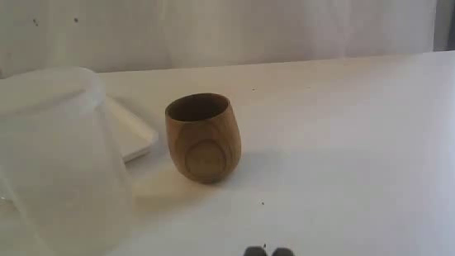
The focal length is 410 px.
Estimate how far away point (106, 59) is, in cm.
79.0
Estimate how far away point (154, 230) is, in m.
0.411
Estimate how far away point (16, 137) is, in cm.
29.1
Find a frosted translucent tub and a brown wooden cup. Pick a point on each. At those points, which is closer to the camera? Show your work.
Frosted translucent tub: at (61, 161), depth ≈ 31.7 cm
Brown wooden cup: at (203, 135), depth ≈ 42.0 cm
Comparison: 31.7 < 42.0
Closer: frosted translucent tub
